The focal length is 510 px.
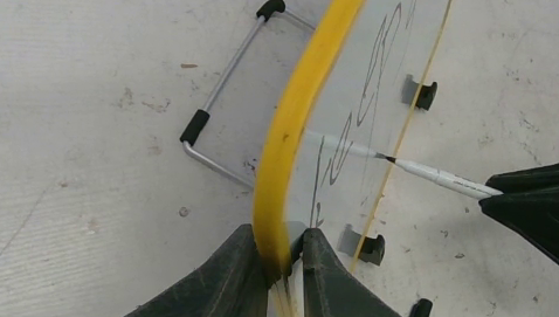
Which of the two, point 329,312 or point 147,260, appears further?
point 147,260

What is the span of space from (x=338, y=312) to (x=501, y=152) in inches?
18.30

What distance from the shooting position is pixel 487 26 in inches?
21.42

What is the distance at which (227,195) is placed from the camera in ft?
1.187

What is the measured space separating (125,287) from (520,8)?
525 millimetres

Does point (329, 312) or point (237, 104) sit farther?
point (237, 104)

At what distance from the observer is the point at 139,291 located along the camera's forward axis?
1.045 ft

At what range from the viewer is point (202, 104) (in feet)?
1.231

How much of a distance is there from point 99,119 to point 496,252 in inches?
14.02

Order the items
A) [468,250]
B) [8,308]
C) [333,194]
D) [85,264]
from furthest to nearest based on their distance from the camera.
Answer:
1. [468,250]
2. [85,264]
3. [8,308]
4. [333,194]

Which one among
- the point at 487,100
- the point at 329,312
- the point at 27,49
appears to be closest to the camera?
the point at 329,312

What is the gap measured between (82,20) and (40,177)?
0.377 ft

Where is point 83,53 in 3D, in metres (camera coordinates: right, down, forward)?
(-0.132, -0.071, 0.350)

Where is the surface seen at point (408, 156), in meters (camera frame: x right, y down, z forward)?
(0.115, -0.002, 0.443)

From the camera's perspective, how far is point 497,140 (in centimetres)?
49.8

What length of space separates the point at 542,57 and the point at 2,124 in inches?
21.34

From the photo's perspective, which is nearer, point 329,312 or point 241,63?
point 329,312

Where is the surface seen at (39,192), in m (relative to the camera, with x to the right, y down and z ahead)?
(-0.146, 0.021, 0.312)

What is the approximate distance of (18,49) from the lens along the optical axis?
13.12 inches

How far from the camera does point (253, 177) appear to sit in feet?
1.226

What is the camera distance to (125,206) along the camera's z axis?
0.331 m

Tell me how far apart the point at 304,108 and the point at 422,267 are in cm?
35.0

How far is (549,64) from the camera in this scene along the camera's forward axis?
571 millimetres
